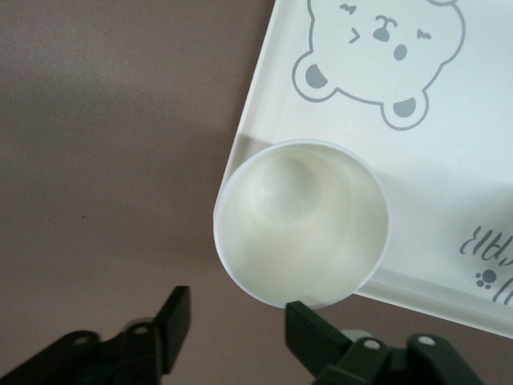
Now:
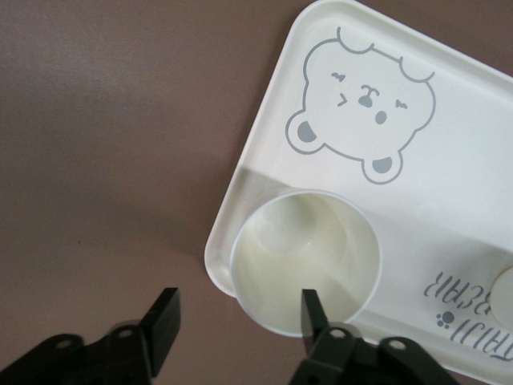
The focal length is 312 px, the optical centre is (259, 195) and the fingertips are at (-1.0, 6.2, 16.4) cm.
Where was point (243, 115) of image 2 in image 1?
[243, 63]
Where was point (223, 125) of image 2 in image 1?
[221, 78]
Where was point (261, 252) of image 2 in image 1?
[262, 224]
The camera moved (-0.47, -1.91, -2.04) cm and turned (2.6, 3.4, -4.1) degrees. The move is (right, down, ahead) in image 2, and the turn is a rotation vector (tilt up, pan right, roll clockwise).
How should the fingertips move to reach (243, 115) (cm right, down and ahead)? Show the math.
In image 1: (243, 63)
Lens distortion: small
Corrected for the turn = (243, 63) rotated by (-2.6, -3.4, 4.1) degrees = (234, 77)
Parallax in y = 77 − 115 = -38 px
Pixels from centre = 77 − 195 = -118 px
Depth = (focal length × move down − pixels from centre × move ahead) / parallax = (312 × (-1.91) − (-118) × (-2.04)) / (-38) = (-595.92 − 240.72) / (-38) = -836.64 / (-38) = 22.0 cm
Right of the camera = (x − centre x) × depth / focal length = (243 − 259) × 22.0 / 312 = -1.1 cm
Down from the camera = (y − centre y) × depth / focal length = (115 − 195) × 22.0 / 312 = -5.6 cm
From the fingertips = (right, down, depth) − fingertips = (-1.1, -5.6, 22.0) − (-1.0, 6.2, 16.4) = (-0.1, -11.8, 5.6) cm
Between the fingers? no
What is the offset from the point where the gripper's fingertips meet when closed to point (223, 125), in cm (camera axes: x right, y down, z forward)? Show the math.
In image 1: (221, 78)
Lens distortion: small
Corrected for the turn = (221, 78) rotated by (-2.6, -3.4, 4.1) degrees = (211, 90)
Parallax in y = 90 − 125 = -35 px
Pixels from centre = 90 − 195 = -105 px
Depth = (focal length × move down − pixels from centre × move ahead) / parallax = (312 × (-1.91) − (-105) × (-2.04)) / (-35) = (-595.92 − 214.2) / (-35) = -810.12 / (-35) = 23.1 cm
Right of the camera = (x − centre x) × depth / focal length = (223 − 259) × 23.1 / 312 = -2.7 cm
Down from the camera = (y − centre y) × depth / focal length = (125 − 195) × 23.1 / 312 = -5.2 cm
From the fingertips = (right, down, depth) − fingertips = (-2.7, -5.2, 23.1) − (-1.0, 6.2, 16.4) = (-1.7, -11.4, 6.7) cm
Between the fingers? no
